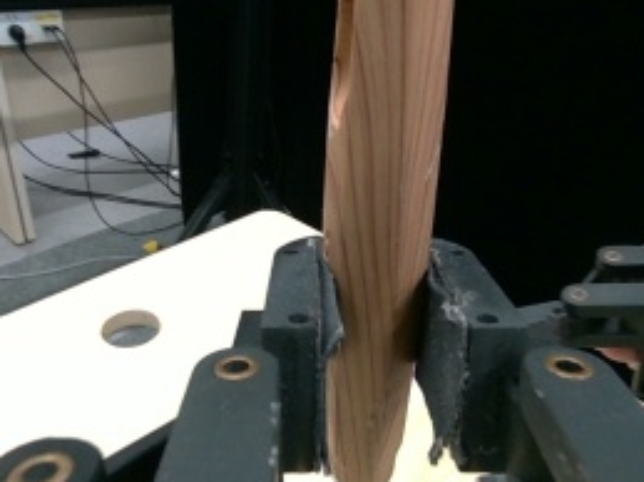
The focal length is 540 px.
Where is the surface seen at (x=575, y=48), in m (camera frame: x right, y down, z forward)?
(0.413, -0.313, 0.872)

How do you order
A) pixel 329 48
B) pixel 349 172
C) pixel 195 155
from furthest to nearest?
1. pixel 195 155
2. pixel 329 48
3. pixel 349 172

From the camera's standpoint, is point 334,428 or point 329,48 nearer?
point 334,428

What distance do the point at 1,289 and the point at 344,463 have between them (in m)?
1.686

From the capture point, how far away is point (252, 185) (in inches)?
61.22

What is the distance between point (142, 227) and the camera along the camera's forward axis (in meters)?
1.875

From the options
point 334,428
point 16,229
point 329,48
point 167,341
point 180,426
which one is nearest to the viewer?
point 180,426

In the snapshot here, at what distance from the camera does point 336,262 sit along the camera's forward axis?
0.301 ft

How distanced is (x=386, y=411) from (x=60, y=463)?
0.062 m

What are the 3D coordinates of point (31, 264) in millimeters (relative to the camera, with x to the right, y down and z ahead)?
(-887, 73, 1645)

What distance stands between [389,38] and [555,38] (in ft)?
3.105

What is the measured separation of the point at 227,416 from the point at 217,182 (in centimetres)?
152.5

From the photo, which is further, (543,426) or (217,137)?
(217,137)

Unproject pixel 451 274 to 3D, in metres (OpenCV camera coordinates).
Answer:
(0.022, 0.006, 0.092)

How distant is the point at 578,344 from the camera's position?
17.7 centimetres

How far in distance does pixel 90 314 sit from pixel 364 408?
1.412 ft

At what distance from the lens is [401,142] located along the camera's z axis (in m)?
0.081

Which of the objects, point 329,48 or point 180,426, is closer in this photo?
point 180,426

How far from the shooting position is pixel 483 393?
7.9cm

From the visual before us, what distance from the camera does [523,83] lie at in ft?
3.117

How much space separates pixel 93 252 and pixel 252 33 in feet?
2.877

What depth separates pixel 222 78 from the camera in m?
1.420

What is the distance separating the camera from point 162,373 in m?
0.424
